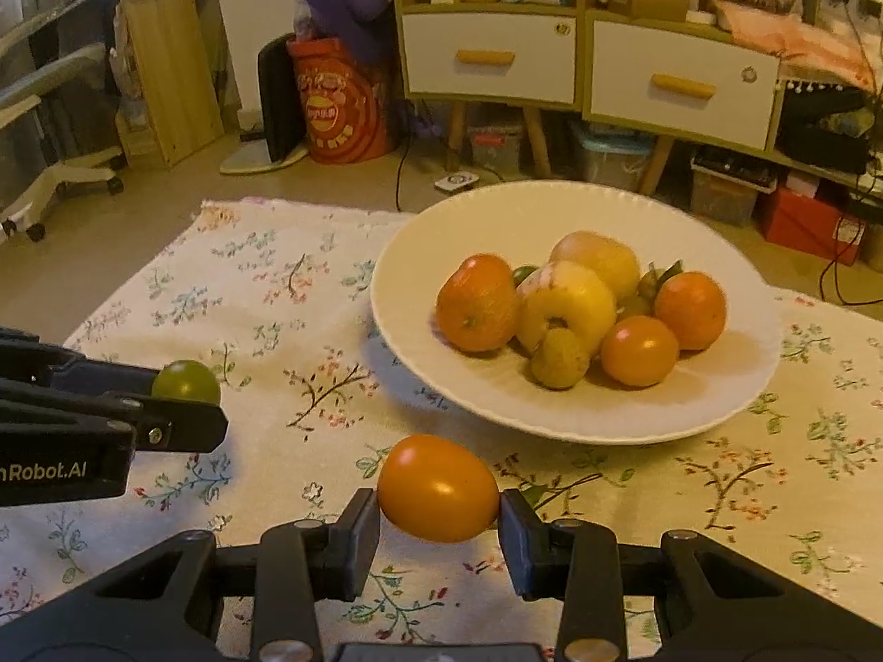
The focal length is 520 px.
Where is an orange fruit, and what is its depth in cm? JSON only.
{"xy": [439, 487], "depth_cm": 13.2}
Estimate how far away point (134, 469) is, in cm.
23.3
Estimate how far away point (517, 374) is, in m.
0.237
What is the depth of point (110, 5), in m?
1.046
